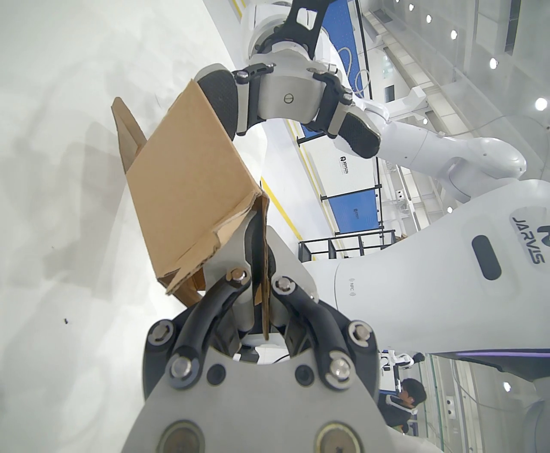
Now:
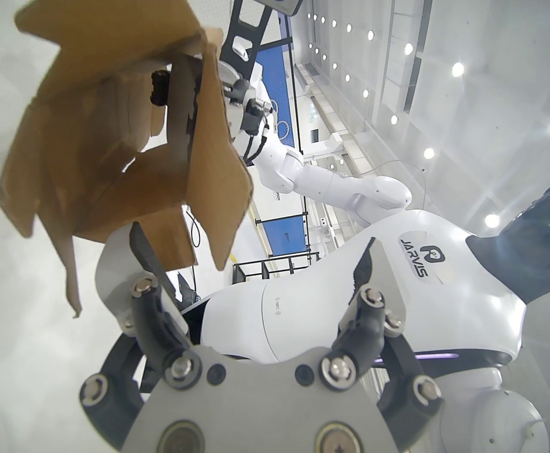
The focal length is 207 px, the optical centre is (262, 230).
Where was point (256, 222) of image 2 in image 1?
[321, 198]
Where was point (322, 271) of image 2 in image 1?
[405, 252]
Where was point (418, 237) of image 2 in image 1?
[535, 214]
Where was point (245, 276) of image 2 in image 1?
[311, 254]
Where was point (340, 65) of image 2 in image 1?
[418, 6]
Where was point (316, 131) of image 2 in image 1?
[391, 88]
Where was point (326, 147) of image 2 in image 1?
[405, 106]
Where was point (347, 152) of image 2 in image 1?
[432, 109]
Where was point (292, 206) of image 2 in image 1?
[363, 178]
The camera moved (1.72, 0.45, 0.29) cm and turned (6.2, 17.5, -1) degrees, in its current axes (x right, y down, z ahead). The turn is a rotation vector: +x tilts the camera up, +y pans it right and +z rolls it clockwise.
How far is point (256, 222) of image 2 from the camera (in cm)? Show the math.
Same point in image 1: (321, 198)
Lens distortion: small
Without the rotation = (321, 198) rotated by (-6.2, -17.5, 1) degrees = (256, 222)
Disparity in x = 256 - 256 = 0 px, too small to triangulate
Depth by eye ≈ 403.1 cm
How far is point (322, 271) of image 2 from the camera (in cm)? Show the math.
Same point in image 1: (405, 252)
Lens distortion: small
Without the rotation = (405, 252) rotated by (-6.2, -17.5, 1) degrees = (327, 272)
Disparity in x = 327 - 322 = 5 px, too small to triangulate
Depth by eye ≈ 45.4 cm
